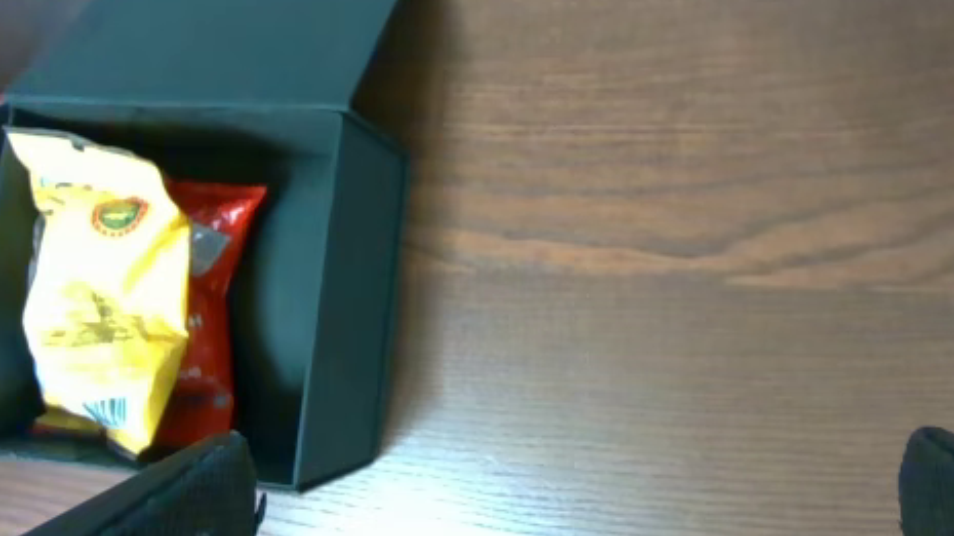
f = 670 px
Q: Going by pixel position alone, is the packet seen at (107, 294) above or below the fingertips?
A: above
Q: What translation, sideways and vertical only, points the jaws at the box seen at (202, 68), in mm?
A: left 194, up 7
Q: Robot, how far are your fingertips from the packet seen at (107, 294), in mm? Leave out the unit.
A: 336
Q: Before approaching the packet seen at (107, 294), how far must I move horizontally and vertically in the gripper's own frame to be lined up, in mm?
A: left 236, down 95
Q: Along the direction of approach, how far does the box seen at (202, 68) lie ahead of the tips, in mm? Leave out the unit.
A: 280
